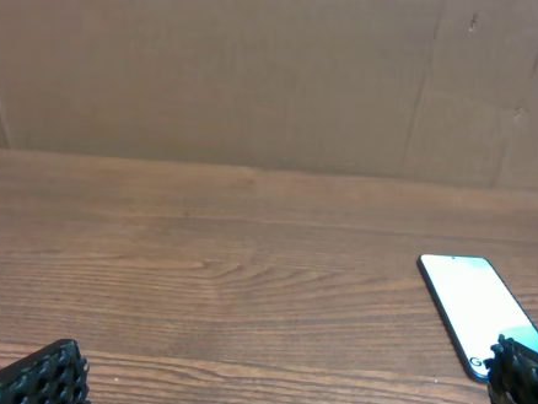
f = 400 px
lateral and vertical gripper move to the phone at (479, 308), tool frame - Right 18cm, then down 16cm.
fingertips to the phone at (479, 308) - 32cm.
